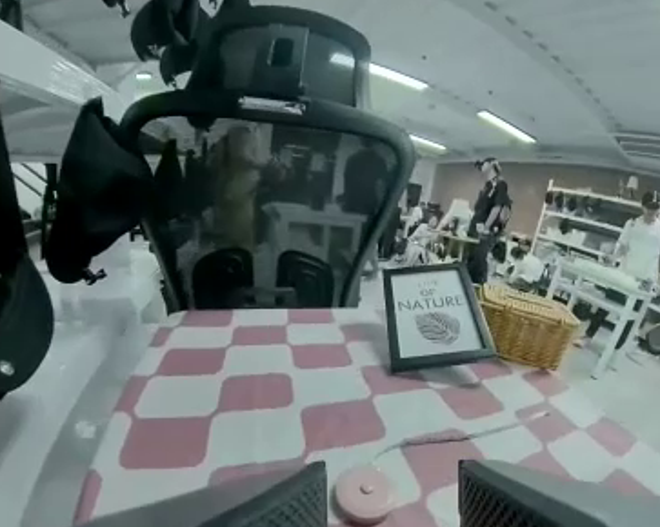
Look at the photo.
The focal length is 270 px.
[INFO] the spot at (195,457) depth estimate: 199 millimeters
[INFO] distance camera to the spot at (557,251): 3506 millimeters
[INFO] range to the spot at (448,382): 328 millimeters
